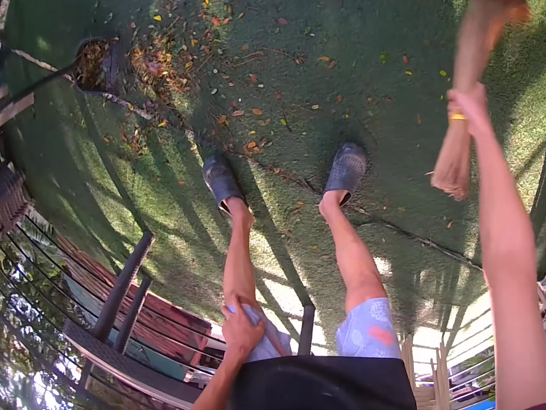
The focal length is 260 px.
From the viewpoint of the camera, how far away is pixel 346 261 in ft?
2.063

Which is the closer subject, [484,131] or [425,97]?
[484,131]

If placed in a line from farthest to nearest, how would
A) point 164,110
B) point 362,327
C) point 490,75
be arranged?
point 164,110, point 490,75, point 362,327

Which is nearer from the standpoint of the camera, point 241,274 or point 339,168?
point 241,274

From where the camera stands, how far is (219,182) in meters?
0.912

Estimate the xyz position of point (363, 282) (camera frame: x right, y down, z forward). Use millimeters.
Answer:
(190, 169, 529)

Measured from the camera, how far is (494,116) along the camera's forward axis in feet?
1.946

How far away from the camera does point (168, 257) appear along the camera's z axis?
4.529ft

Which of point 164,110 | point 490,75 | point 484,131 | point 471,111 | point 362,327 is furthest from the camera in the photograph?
point 164,110

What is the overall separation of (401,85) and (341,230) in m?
0.467

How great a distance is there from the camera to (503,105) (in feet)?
1.856

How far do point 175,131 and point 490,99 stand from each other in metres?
1.077

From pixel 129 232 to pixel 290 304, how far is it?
996mm

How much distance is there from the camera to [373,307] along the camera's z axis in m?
0.463

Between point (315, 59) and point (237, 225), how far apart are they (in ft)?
1.906

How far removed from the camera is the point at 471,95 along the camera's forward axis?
1.153 feet

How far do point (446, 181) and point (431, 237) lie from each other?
70.9cm

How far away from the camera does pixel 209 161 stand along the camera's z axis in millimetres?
891

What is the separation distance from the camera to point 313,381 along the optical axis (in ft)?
1.272

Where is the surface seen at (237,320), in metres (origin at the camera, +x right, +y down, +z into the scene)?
(-0.088, 0.250, 0.541)

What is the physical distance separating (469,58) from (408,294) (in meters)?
1.184

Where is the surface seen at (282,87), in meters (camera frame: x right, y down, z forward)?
(0.015, -0.350, 0.737)
